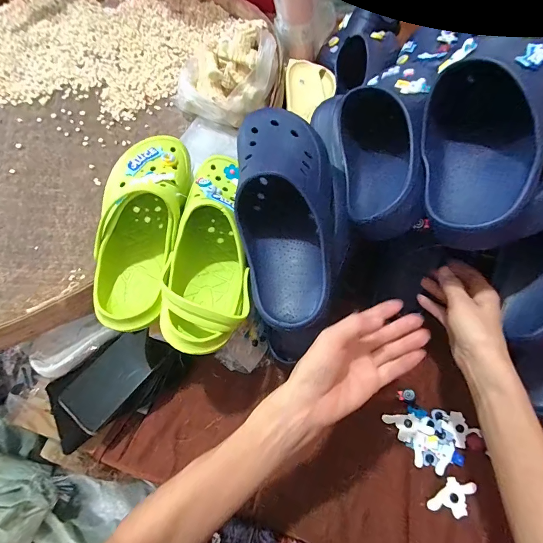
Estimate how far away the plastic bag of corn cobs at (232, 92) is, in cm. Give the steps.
Endpoints: (178, 77), (279, 76)
Physical size: about 20.1 cm
Size in the image = sqrt((279 - 178)^2 + (77 - 76)^2) = 101 px
Focal length: about 340 px
Distance = focal length * physical size / size in the image = 340 * 20.1 / 101 = 67.7 cm
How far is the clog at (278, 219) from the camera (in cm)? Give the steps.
Endpoints: (283, 108), (283, 329)
Physical size: about 25.1 cm
Size in the image = 329 - 108 = 221 px
Distance = focal length * physical size / size in the image = 340 * 25.1 / 221 = 38.6 cm
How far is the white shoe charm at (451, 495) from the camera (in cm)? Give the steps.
Endpoints: (427, 501), (468, 514)
Physical size: about 5.3 cm
Size in the image = sqrt((468 - 427)^2 + (514 - 501)^2) = 43 px
Distance = focal length * physical size / size in the image = 340 * 5.3 / 43 = 41.9 cm
